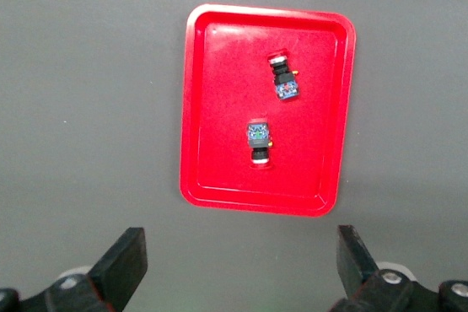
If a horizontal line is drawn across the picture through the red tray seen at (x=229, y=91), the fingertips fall below it.
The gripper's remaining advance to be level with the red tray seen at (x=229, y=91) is 393 millimeters.
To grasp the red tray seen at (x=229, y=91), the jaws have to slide left.
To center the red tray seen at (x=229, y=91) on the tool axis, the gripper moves 46 millimeters to the left and 83 millimeters up.
